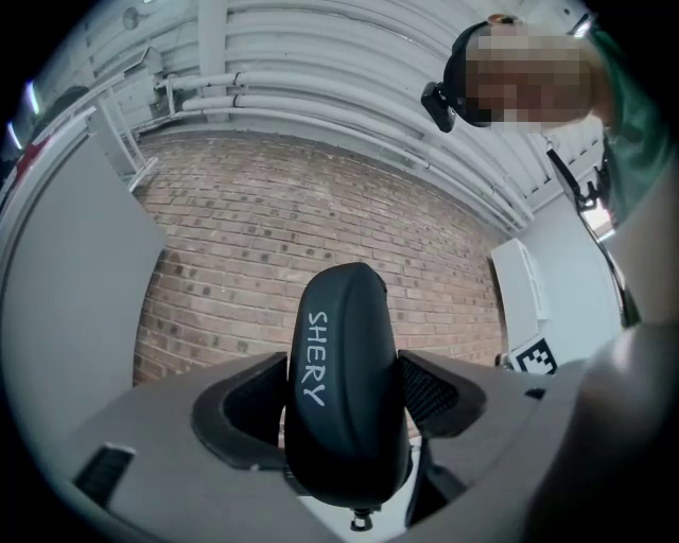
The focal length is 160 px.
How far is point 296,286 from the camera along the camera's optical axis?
619 mm

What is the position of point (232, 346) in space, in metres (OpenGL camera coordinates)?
(-0.387, -0.268, -0.477)

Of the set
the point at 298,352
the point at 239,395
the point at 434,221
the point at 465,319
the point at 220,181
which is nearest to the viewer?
the point at 239,395

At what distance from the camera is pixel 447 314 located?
785mm

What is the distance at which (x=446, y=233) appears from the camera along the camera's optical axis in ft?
3.38

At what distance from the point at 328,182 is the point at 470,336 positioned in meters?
1.27

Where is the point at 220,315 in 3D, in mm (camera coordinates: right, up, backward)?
(-447, -163, -499)

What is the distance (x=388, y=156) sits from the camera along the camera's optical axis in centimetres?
117.7

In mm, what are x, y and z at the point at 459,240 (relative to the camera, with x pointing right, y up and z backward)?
(923, 244, -1065)

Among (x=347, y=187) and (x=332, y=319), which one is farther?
(x=347, y=187)

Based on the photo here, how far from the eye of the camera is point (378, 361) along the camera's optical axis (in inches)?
3.70

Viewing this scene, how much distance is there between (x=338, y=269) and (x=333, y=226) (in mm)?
692

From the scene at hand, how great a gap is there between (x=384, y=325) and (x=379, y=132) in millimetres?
1315

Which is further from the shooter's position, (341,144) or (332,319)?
(341,144)

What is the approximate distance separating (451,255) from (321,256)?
883 mm

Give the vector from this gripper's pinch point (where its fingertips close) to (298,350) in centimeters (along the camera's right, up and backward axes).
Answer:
(-3.5, 0.2, 1.4)

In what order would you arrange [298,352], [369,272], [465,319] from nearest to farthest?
[298,352]
[369,272]
[465,319]

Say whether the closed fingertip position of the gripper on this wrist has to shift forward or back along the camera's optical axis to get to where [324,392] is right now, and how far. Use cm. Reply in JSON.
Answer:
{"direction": "back", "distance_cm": 3.2}

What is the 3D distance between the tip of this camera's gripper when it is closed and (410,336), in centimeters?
69.5

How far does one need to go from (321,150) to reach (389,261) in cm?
94.0

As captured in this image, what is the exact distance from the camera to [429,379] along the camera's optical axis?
0.230 ft

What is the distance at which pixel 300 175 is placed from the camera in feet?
2.75

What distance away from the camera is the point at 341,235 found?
2.496 feet

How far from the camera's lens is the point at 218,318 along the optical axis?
0.49 metres

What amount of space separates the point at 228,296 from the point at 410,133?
1553 mm

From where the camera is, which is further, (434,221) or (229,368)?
(434,221)

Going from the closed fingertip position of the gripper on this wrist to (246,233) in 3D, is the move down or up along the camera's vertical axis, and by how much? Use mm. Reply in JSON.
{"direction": "up", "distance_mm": 219}
